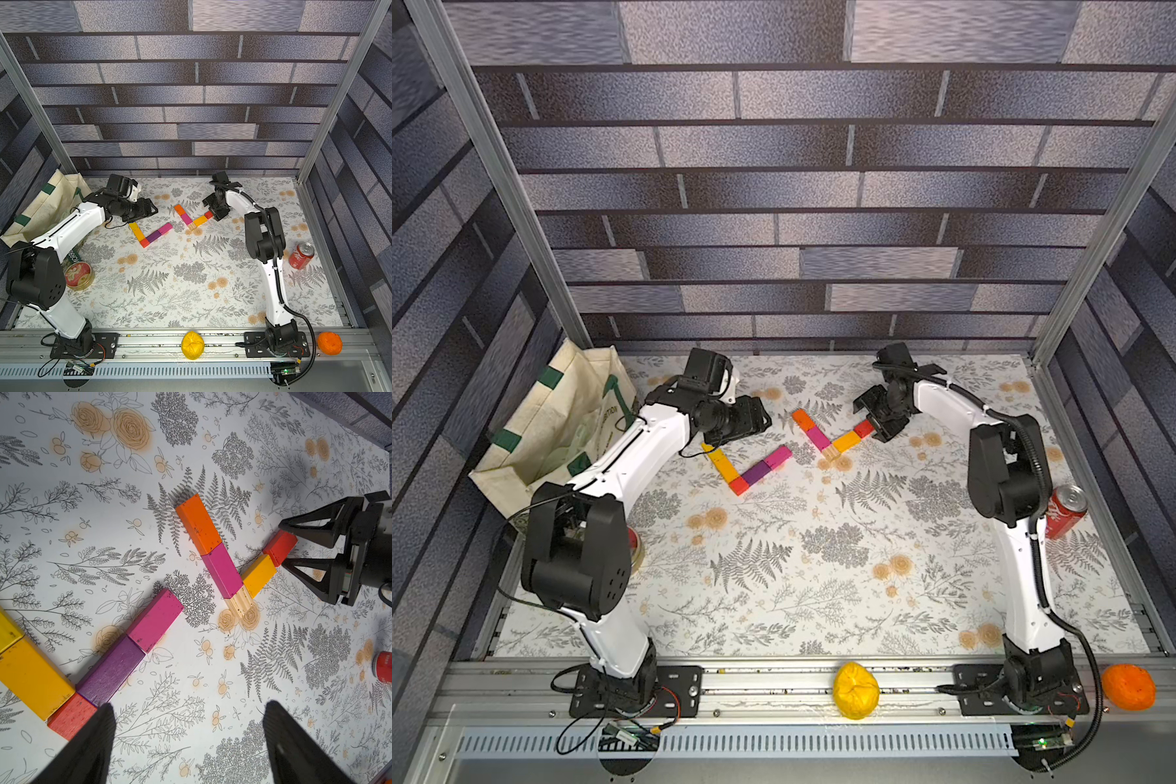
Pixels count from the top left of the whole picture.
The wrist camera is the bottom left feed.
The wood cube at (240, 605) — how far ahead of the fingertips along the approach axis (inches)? It's 7.2 in.
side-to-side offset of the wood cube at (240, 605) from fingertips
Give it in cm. About 6.9 cm to the right.
